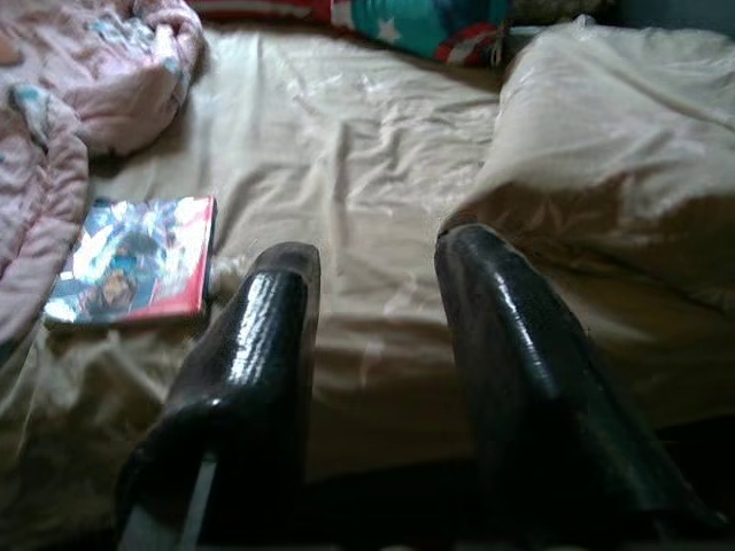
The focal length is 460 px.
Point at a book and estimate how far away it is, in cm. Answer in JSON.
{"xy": [139, 262], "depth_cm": 53.5}
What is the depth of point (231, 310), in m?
0.066
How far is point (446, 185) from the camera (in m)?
0.711
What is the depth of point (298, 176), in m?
0.707
